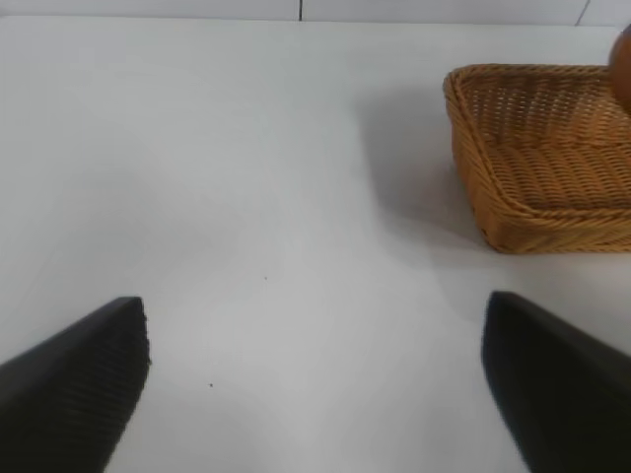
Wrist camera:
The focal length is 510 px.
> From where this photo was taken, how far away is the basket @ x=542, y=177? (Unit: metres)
0.50 m
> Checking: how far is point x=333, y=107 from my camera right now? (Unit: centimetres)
57 cm
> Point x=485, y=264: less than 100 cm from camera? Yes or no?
Yes
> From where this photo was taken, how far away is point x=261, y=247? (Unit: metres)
0.44 m
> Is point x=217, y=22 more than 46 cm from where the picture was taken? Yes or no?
Yes
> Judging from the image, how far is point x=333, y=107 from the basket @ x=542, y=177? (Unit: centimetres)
23 cm
